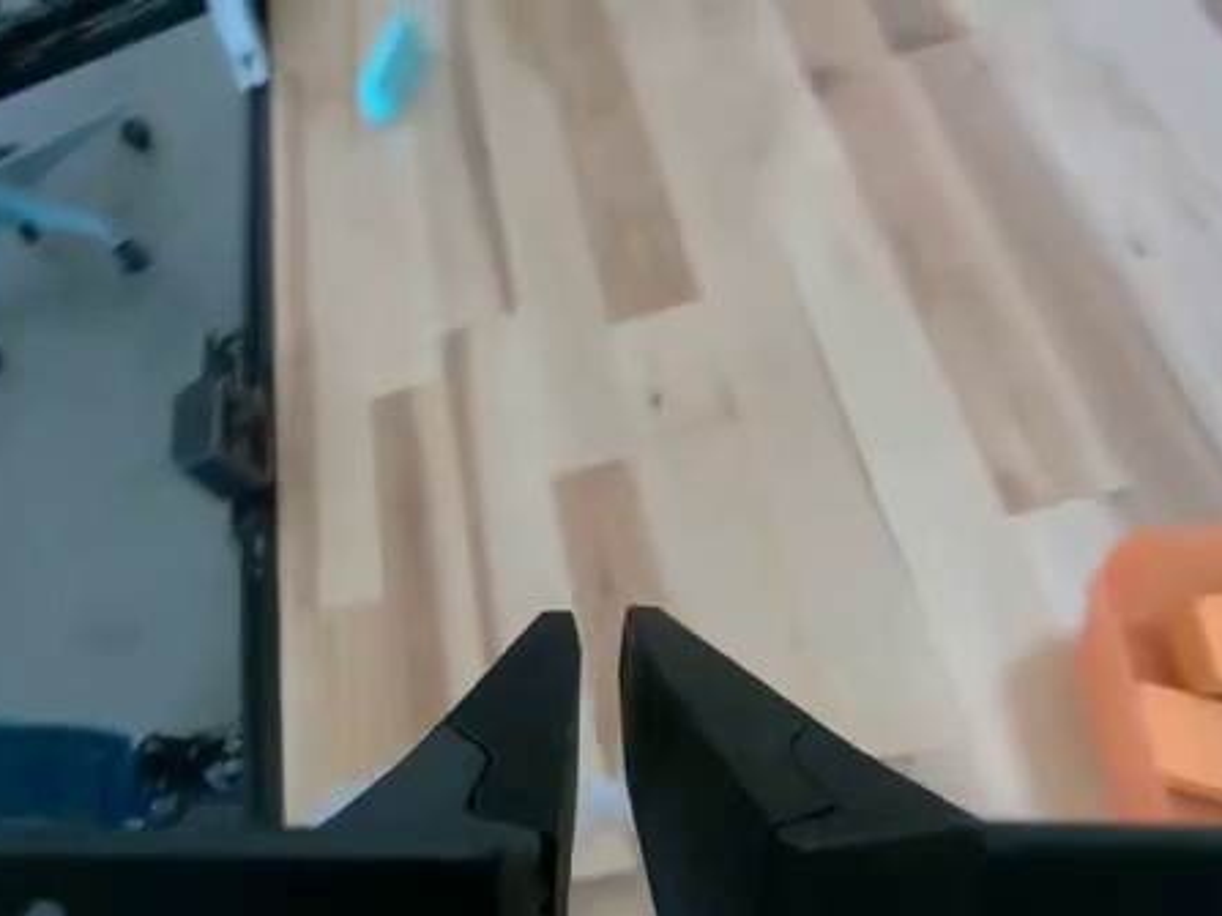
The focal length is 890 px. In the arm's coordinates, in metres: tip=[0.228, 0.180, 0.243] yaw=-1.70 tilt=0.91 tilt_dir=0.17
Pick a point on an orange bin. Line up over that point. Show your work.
Orange bin: pixel (1171, 564)
Going straight down, the gripper lands at: (793, 864)
Gap right in the image ≈ 0.134 m
Gap up in the image ≈ 0.082 m
Image right, in the arm's axes = (cos(yaw), sin(yaw)) = (cos(-1.70), sin(-1.70)) = (-0.129, -0.992)
Image up, in the arm's axes = (-sin(yaw), cos(yaw)) = (0.992, -0.129)
Move = gap right * image right + gap up * image up = 0.134 * (-0.129, -0.992) + 0.082 * (0.992, -0.129) = (0.064, -0.144) m
Target = tip + move = (0.228, 0.180) + (0.064, -0.144) = (0.292, 0.036) m
Length of the move = sqrt(0.064^2 + (-0.144)^2) = 0.158 m
Lined up before moving (within 0.02 m)? 0.158 >= 0.02, so no
